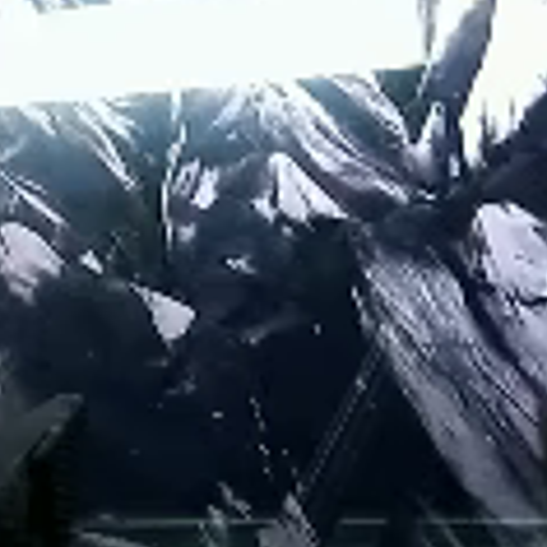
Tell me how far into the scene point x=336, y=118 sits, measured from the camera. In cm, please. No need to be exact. That's 33 centimeters.
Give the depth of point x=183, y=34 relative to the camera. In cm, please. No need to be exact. Depth: 34 centimeters.
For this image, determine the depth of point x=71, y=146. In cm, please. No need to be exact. Looks like 37 centimeters.
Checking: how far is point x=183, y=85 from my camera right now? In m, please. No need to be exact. About 0.35 meters from the camera.
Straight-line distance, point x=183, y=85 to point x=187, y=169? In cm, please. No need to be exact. Looks like 3 centimeters.
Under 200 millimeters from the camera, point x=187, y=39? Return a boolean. False
